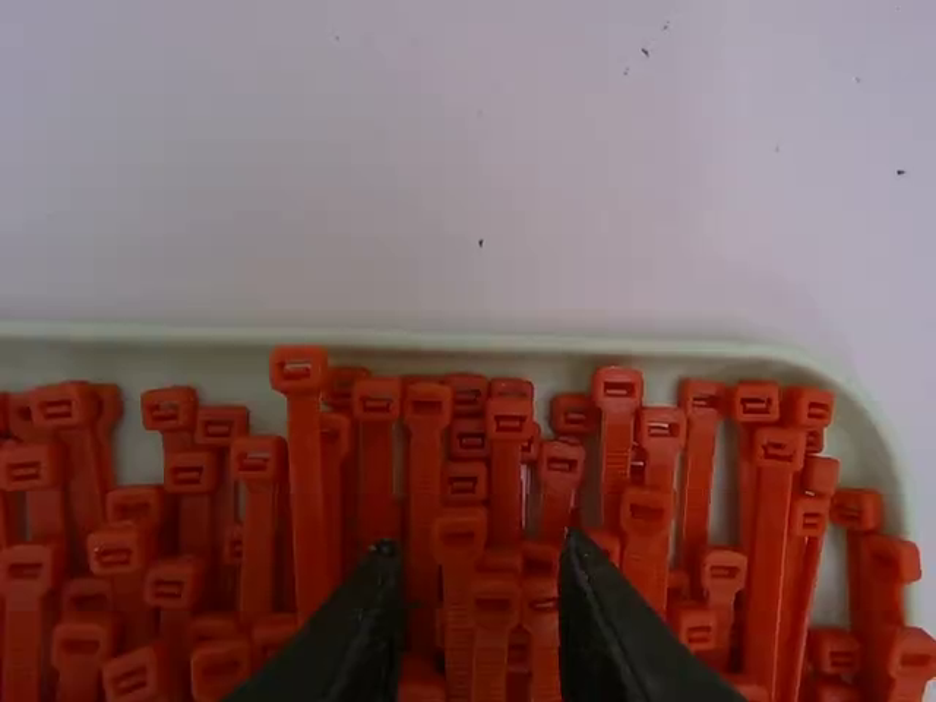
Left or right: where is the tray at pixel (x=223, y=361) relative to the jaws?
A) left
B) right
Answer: A
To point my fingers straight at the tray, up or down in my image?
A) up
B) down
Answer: A
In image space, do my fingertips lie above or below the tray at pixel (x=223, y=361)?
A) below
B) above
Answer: A
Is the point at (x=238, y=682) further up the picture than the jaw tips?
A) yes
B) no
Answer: B
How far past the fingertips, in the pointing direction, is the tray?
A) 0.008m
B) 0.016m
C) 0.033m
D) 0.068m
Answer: C
